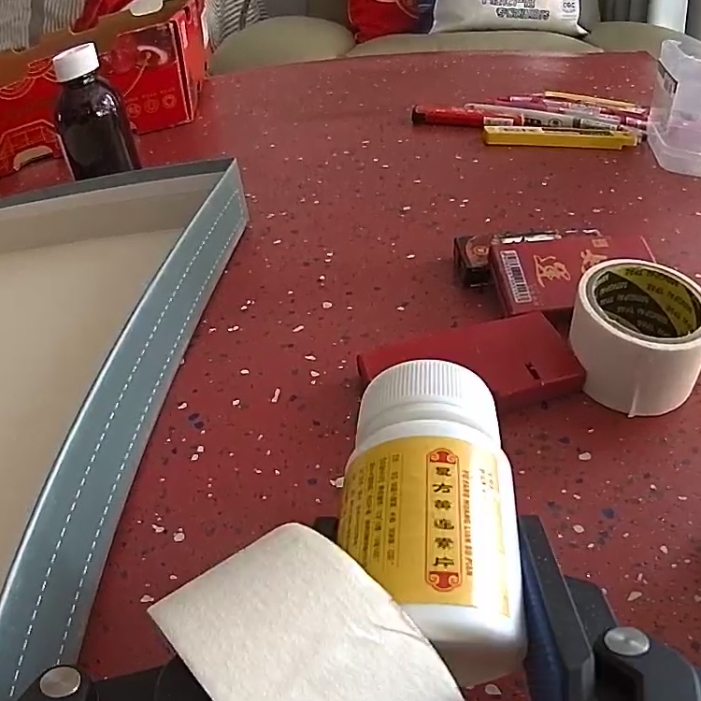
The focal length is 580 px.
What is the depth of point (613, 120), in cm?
36.1
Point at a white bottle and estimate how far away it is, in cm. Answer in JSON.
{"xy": [426, 501], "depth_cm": 9.5}
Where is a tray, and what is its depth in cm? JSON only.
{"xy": [57, 320], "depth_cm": 21.6}
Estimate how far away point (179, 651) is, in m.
0.067
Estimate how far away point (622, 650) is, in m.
0.075
